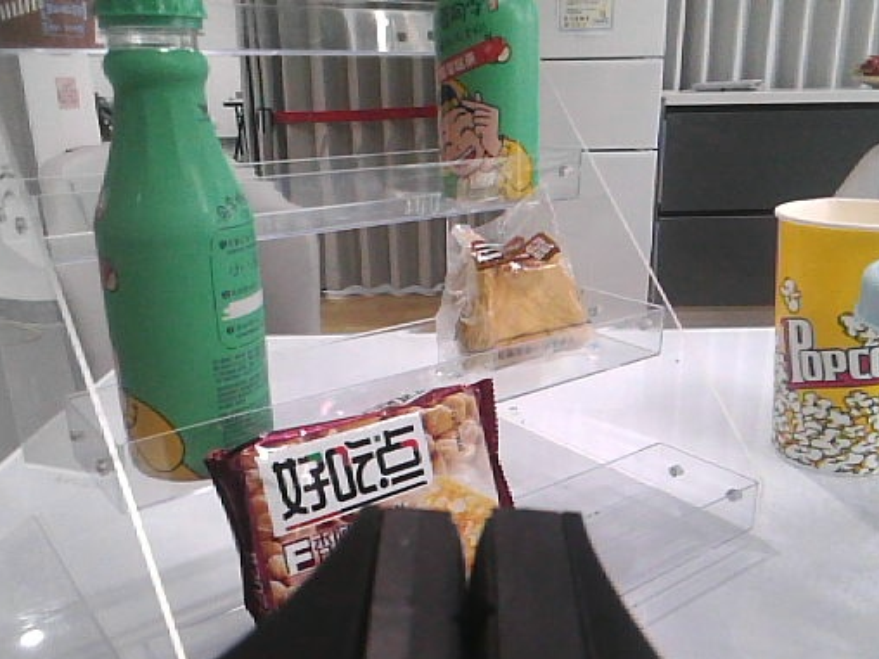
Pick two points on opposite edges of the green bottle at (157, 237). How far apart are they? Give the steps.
True span: about 6.3 cm
Edge pixels: (98, 246), (254, 225)
Span in the image = sqrt((254 - 98)^2 + (246 - 225)^2) = 157 px
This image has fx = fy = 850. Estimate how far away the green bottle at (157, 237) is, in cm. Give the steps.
Depth = focal length * true span / span in the image = 850 * 6.3 / 157 = 34.1 cm
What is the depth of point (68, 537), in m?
0.534
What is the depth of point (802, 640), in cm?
42.6
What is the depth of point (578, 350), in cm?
50.9
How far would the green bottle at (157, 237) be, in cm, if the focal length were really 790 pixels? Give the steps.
Depth = focal length * true span / span in the image = 790 * 6.3 / 157 = 31.7 cm
